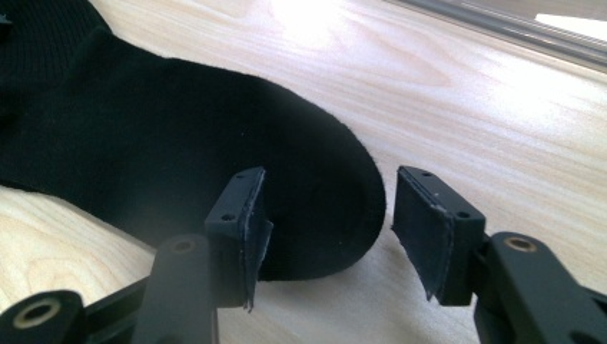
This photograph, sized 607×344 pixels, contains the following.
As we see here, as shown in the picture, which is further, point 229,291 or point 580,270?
point 580,270

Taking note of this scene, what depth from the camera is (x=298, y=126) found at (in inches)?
5.02

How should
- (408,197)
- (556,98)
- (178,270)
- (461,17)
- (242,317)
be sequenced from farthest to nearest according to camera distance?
(461,17), (556,98), (242,317), (408,197), (178,270)

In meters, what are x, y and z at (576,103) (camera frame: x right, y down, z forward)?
(0.122, -0.030, 0.138)

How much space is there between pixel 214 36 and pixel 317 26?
0.06 meters

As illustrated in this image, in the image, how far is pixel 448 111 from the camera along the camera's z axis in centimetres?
14.3

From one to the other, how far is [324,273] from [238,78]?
10.4cm

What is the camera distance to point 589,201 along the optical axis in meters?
0.12

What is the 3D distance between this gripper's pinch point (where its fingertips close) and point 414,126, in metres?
0.06

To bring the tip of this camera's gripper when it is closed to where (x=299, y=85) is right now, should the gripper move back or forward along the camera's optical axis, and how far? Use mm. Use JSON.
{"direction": "forward", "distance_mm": 45}

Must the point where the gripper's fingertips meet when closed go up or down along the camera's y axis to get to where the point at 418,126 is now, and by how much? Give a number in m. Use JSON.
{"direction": "up", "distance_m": 0.027}

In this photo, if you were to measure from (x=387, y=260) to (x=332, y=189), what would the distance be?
0.106 feet

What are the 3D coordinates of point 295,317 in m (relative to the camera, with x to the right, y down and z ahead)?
(-0.003, 0.051, 0.109)

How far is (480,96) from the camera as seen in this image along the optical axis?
145 mm

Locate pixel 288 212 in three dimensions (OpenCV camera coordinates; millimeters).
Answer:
(-5, 14, 106)

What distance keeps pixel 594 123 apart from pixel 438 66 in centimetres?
6.9

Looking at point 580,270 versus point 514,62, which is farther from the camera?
point 514,62

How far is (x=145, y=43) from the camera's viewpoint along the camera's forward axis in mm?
184

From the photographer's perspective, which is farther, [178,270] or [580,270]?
[580,270]

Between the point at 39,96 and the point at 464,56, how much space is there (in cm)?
22.3

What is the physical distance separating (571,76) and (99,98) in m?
0.23

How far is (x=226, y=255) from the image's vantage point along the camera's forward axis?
0.07 meters

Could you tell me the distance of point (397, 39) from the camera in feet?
0.55

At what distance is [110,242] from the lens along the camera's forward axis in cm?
12.5

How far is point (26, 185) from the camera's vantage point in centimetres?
12.9

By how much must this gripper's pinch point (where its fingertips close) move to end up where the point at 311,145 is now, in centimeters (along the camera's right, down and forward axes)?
(-0.6, -1.7, 0.8)

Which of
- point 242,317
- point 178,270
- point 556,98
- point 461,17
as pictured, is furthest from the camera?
point 461,17
